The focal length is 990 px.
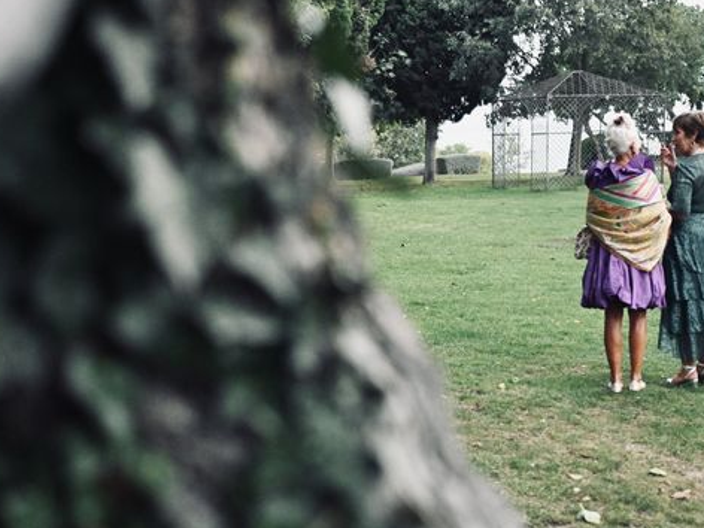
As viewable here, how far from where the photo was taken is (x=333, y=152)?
105 cm

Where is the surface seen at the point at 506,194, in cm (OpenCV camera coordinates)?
(465, -209, 2972)

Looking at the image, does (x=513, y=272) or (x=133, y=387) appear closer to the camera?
(x=133, y=387)

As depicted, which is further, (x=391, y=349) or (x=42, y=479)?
(x=391, y=349)

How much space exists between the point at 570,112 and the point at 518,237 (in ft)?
60.2

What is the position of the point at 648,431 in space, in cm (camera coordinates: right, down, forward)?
(193, 110, 643)

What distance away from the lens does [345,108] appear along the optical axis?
92 cm

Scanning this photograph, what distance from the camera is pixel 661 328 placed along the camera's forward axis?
743 cm

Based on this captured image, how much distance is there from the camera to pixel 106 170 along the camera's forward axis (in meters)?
0.65

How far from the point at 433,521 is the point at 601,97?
32150mm

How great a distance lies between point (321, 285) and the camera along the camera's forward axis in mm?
777

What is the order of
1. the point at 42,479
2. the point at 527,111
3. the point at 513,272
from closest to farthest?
the point at 42,479, the point at 513,272, the point at 527,111

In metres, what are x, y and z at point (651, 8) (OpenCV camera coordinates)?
(11.49, -9.83, 37.61)

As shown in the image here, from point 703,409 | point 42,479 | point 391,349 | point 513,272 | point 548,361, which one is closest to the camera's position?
point 42,479

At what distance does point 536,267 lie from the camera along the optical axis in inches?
547

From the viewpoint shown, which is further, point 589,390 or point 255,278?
point 589,390

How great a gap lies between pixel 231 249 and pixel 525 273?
1289 centimetres

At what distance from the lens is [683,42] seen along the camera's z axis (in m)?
38.2

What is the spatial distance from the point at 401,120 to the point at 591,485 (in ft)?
106

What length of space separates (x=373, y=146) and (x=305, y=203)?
0.19 meters

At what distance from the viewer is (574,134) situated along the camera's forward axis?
34.4 m

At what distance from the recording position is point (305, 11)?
1.10 meters

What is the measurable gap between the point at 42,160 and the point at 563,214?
2245cm
